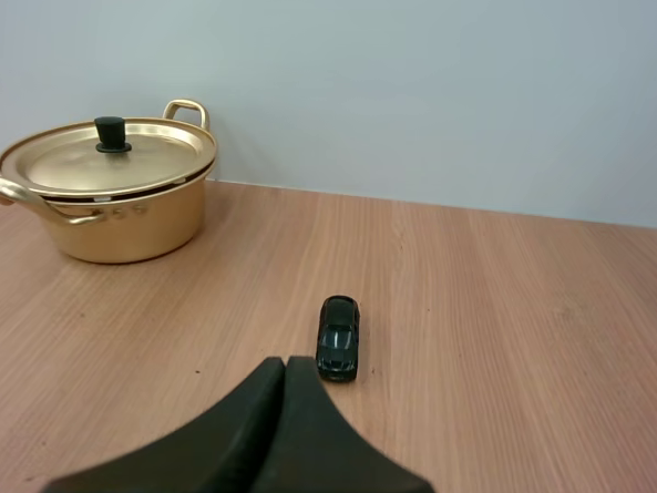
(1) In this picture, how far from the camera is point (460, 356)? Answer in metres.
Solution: roughly 0.295 metres
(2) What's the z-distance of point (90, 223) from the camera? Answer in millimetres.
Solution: roughly 318 millimetres
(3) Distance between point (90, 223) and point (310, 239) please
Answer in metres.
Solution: roughly 0.183 metres
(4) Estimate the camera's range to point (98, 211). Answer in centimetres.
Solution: roughly 31.8 centimetres
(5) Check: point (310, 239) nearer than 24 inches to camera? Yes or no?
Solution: yes
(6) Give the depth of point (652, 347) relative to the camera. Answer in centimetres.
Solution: roughly 31.3 centimetres
